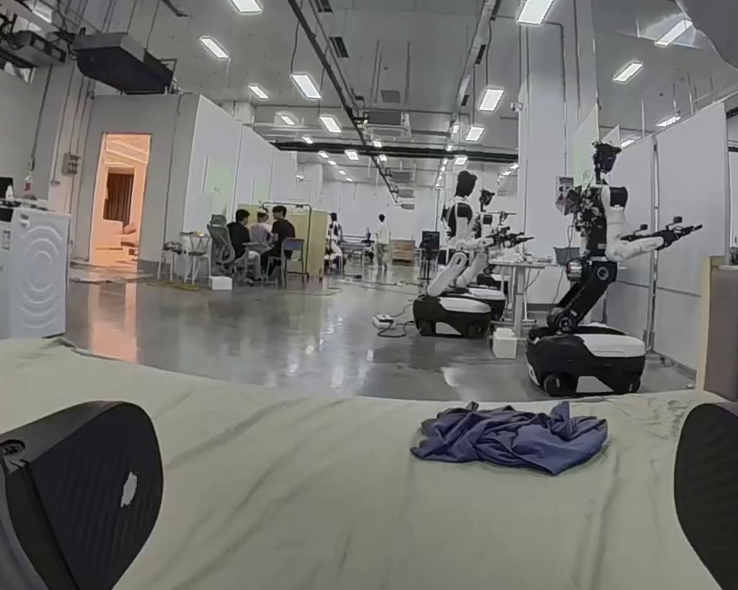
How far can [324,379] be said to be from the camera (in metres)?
2.908

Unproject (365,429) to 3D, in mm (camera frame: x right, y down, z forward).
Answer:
(-10, 275, 927)

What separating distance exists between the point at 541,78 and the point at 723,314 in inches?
238.38

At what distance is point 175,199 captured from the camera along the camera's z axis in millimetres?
7174

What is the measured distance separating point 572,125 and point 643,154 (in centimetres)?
292.6

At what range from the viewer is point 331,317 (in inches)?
203.34

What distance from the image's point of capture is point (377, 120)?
26.996 feet

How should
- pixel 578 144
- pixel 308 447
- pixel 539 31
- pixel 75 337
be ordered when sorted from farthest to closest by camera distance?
pixel 539 31
pixel 578 144
pixel 75 337
pixel 308 447

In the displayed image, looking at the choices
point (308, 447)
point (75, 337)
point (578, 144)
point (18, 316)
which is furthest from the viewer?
point (578, 144)

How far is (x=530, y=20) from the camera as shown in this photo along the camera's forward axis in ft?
14.065

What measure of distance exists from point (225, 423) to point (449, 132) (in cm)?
814.2

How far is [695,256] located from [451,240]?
7.232 ft

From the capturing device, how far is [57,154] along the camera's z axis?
6575mm

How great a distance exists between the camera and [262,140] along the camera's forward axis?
801.4 cm

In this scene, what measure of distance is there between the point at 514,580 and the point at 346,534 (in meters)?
0.213

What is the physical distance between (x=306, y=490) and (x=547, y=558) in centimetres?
34.8

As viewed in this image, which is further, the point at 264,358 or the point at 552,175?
the point at 552,175

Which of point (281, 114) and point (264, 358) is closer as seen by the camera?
point (264, 358)

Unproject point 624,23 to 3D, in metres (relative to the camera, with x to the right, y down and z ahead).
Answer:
(4.297, -4.394, 5.935)

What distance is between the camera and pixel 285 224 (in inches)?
294.81

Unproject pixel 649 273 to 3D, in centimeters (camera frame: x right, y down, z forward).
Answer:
(220.5, -8.7, 321.6)

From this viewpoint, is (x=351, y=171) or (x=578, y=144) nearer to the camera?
(x=578, y=144)

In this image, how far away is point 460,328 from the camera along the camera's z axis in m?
4.176
